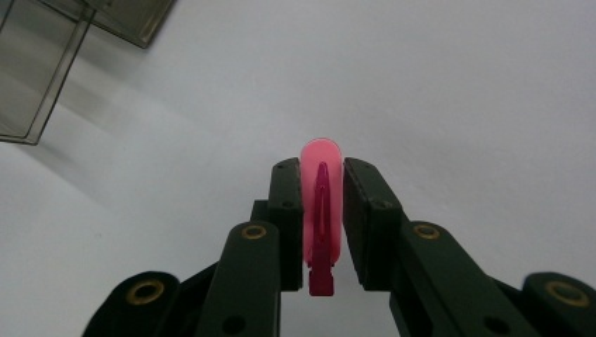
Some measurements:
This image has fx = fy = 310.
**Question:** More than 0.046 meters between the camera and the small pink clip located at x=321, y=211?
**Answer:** yes

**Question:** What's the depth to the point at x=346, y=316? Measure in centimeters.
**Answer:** 14.6 centimeters

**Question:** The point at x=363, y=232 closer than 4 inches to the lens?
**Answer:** yes

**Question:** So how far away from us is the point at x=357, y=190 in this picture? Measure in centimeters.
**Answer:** 8.3 centimeters

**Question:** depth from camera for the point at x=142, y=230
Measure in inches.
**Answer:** 6.7 inches

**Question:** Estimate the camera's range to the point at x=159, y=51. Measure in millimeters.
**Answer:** 183 millimeters

